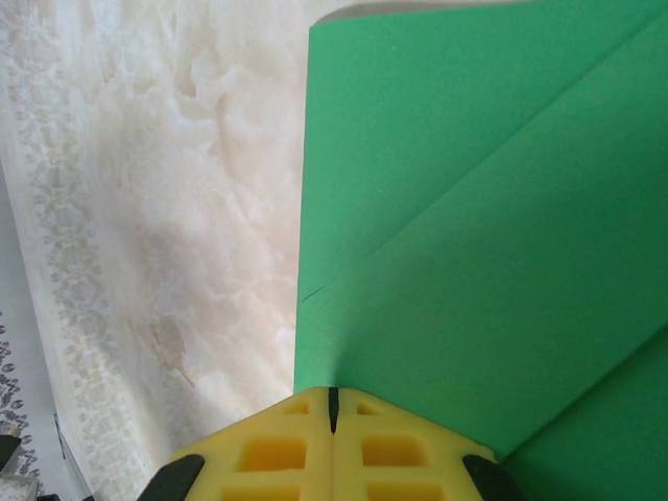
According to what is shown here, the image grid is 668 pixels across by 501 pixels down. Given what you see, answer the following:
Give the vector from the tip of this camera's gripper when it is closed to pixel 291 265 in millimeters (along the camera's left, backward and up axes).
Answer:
(11, -7, 33)

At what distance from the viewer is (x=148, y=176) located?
0.158m

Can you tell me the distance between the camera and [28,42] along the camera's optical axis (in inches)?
10.62

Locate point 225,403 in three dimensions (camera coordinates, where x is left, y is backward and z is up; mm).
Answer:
(38, -145, -52)

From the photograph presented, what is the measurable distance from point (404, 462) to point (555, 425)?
2.6 cm

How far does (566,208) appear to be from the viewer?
55mm

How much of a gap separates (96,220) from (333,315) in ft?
0.637

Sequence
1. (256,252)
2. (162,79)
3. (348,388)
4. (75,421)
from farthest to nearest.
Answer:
(75,421), (162,79), (256,252), (348,388)

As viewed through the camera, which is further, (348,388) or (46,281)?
(46,281)

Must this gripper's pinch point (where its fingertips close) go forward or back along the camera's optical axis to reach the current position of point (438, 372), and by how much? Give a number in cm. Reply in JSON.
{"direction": "back", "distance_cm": 1.9}

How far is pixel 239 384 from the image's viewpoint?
5.25 inches

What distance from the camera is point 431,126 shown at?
0.066 metres

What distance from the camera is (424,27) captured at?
63 mm

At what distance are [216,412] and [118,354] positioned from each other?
0.131 metres

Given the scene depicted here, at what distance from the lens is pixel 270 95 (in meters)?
0.094

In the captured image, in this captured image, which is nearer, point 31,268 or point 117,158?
point 117,158

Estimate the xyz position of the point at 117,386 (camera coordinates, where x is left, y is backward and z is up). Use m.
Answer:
(0.143, -0.269, -0.087)

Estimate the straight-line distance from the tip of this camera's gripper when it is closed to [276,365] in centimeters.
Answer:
2.7

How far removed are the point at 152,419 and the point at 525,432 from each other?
209 millimetres

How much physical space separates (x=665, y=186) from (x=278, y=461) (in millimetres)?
70

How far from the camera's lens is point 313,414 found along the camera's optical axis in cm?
7.7

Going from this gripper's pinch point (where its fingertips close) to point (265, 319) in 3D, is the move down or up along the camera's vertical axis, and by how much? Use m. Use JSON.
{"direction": "up", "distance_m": 0.017}

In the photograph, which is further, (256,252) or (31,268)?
(31,268)

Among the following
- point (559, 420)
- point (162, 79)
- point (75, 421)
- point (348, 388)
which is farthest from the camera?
point (75, 421)

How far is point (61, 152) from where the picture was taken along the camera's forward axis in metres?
0.265

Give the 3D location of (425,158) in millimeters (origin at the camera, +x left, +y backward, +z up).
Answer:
(-15, -68, 16)

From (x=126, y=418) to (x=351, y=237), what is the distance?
0.255 m
